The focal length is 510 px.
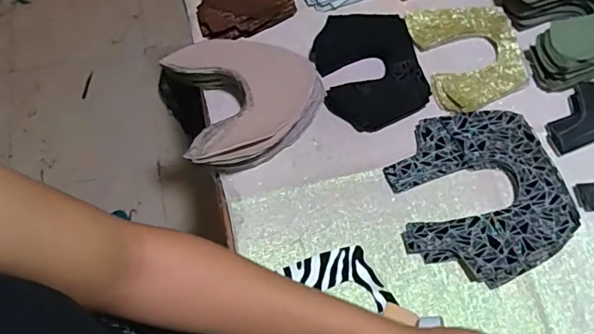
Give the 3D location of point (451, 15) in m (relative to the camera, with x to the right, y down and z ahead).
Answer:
(0.215, -0.211, 0.713)

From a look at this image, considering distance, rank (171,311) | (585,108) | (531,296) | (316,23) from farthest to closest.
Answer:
(316,23)
(585,108)
(531,296)
(171,311)

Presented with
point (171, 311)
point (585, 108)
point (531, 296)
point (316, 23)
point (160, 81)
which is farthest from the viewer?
point (160, 81)

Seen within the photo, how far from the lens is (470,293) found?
57.2cm

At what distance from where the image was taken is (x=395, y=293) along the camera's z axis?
571 millimetres

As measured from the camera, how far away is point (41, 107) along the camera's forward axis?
5.030ft

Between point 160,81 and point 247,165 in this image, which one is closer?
point 247,165

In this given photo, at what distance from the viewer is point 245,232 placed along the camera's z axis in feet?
1.953

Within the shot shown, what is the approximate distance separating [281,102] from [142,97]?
104.4 centimetres

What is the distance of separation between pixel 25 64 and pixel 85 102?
0.237 metres

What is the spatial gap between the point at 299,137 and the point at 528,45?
0.346 m

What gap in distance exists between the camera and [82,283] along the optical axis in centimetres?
31.5

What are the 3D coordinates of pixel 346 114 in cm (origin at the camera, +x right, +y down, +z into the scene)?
(6.3, -6.6, 64.7)

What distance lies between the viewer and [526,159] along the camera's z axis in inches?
23.85

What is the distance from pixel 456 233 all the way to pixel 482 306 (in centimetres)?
8.4

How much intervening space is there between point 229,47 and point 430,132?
0.274 meters

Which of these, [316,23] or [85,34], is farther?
[85,34]

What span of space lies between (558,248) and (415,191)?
16.9 cm

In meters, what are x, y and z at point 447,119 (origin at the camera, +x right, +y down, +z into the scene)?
(0.185, -0.059, 0.632)

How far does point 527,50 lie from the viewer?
70.5 cm

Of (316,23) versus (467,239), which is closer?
(467,239)

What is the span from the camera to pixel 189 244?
374 millimetres

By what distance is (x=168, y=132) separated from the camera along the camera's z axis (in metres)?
1.498
